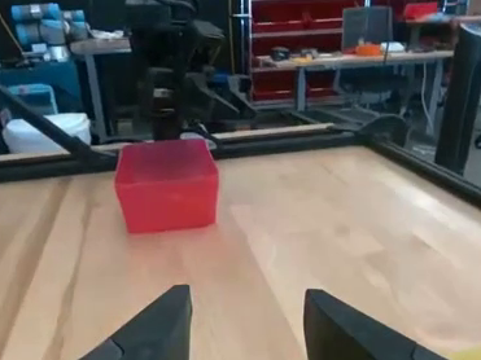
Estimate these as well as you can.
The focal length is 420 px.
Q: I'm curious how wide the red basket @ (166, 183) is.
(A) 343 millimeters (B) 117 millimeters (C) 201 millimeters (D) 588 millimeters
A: B
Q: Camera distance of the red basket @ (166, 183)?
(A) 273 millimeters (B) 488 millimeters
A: B
